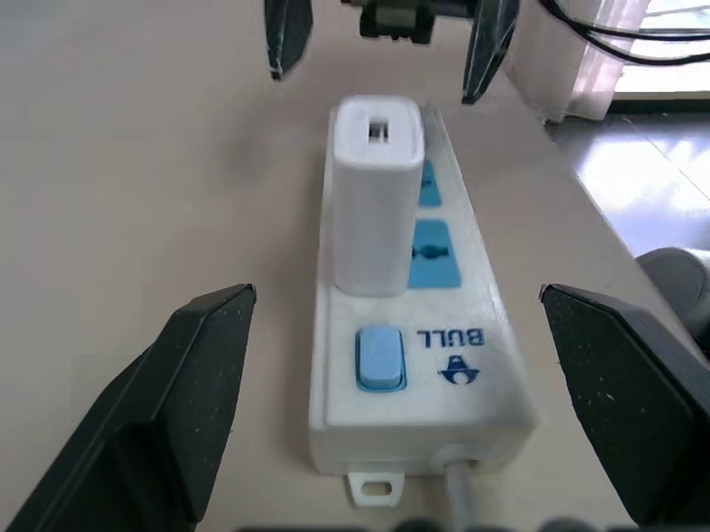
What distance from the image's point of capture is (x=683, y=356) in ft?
0.221

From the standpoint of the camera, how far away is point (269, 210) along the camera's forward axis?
21.1 centimetres

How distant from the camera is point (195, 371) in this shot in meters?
0.069

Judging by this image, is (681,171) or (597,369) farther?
(681,171)

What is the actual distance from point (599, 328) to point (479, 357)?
0.037 m

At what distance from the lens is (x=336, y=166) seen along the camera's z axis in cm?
9.8

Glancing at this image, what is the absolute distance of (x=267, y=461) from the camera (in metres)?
0.129

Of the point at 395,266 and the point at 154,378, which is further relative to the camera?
the point at 395,266

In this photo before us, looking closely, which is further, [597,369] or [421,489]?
[421,489]

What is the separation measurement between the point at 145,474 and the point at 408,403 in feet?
0.196

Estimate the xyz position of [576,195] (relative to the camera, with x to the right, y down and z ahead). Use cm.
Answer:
(11.2, -3.7, 22.2)

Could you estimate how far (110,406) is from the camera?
2.42 inches

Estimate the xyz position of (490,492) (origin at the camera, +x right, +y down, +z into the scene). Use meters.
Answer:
(0.039, 0.065, 0.124)

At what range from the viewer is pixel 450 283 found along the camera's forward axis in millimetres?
131

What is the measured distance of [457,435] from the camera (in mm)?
104

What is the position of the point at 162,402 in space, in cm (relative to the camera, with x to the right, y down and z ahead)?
(-2.7, 1.9, 6.0)

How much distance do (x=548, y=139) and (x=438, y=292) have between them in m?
0.182

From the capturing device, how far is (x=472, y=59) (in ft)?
0.453

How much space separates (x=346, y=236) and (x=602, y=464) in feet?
0.235

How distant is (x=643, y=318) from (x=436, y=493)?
0.077m

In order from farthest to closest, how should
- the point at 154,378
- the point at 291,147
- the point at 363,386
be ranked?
the point at 291,147 → the point at 363,386 → the point at 154,378

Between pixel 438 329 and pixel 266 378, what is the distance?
0.208ft

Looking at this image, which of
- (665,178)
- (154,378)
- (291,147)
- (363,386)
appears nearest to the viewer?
(154,378)
